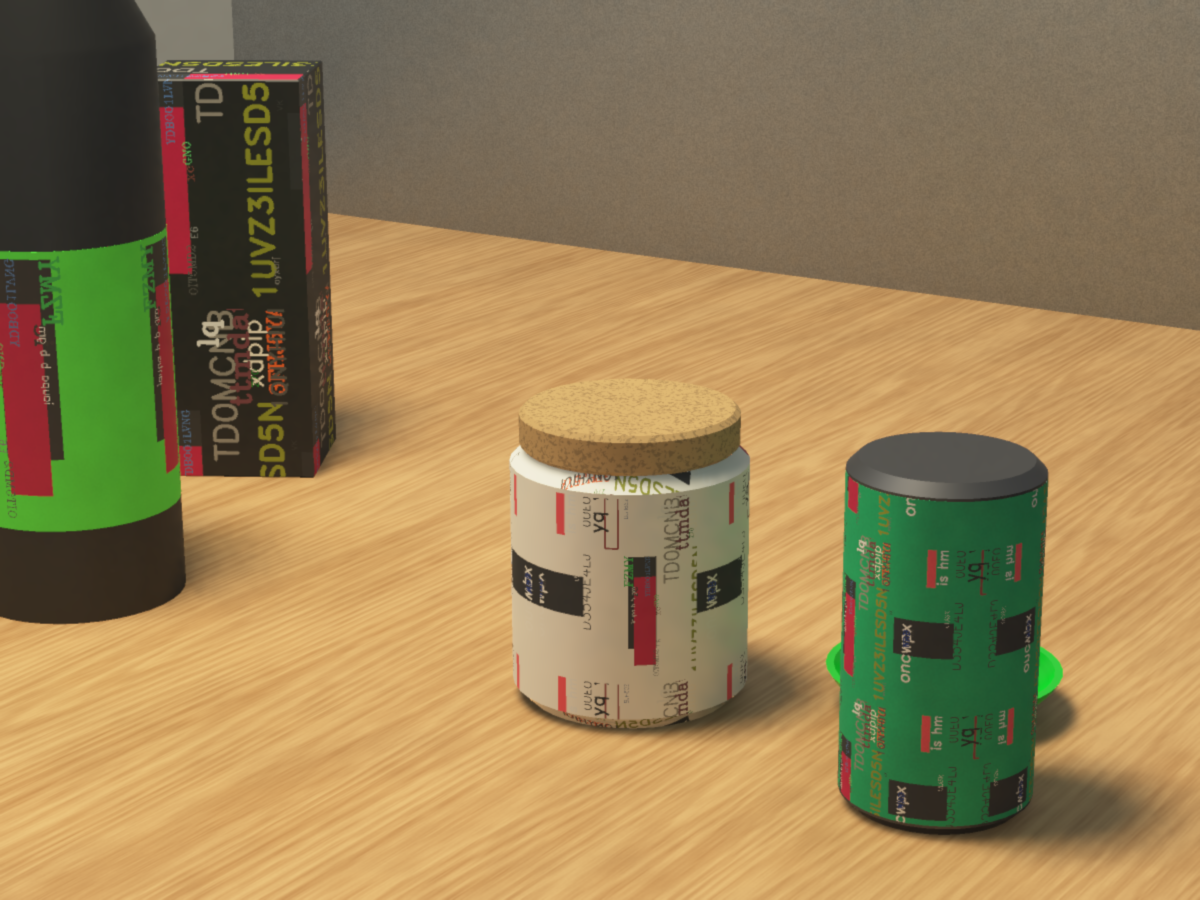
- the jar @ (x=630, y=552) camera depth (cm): 87.6
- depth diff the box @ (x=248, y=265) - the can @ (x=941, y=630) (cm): 37.7
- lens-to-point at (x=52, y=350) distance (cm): 97.5
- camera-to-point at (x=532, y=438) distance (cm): 88.9
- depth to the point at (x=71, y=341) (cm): 97.5
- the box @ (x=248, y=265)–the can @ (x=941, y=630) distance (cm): 48.9
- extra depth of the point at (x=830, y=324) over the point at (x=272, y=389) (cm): 30.5
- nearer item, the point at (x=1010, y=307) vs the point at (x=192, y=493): point at (x=192, y=493)
